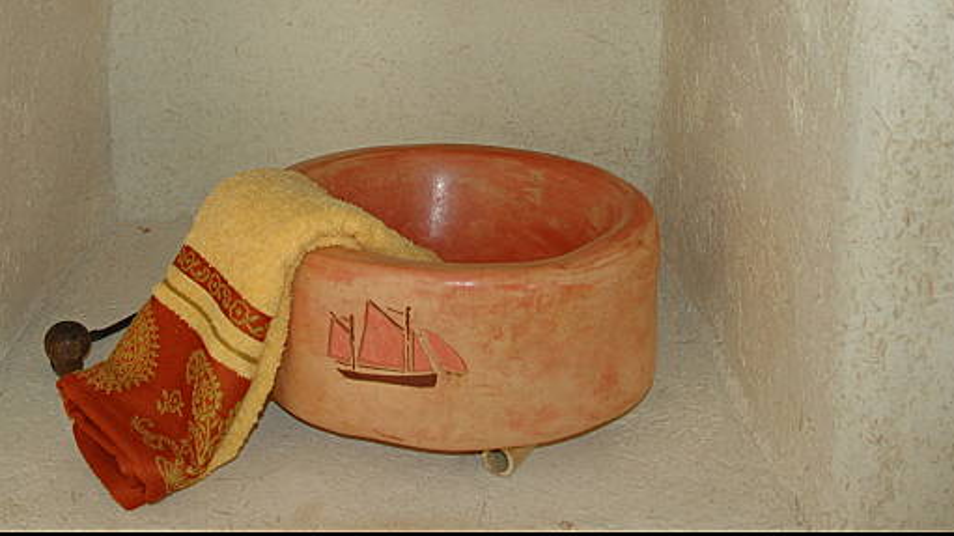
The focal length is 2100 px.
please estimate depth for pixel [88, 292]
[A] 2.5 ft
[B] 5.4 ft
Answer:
[B]
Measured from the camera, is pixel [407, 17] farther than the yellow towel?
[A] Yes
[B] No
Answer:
[A]
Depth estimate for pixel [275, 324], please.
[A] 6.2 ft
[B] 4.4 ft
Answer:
[B]
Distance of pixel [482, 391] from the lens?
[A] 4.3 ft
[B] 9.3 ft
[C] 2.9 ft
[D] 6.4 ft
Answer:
[A]
